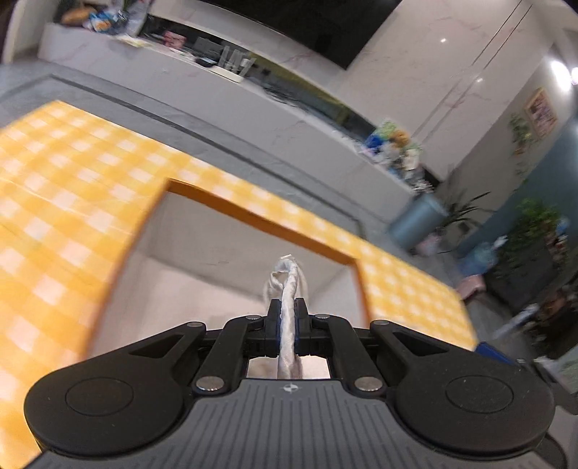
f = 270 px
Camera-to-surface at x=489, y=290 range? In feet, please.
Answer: 7.6
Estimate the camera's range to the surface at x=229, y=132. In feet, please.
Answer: 4.9
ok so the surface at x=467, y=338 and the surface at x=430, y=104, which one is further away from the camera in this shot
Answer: surface at x=430, y=104
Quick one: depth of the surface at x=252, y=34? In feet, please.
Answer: 4.1
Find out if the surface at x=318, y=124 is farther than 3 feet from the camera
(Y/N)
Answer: Y
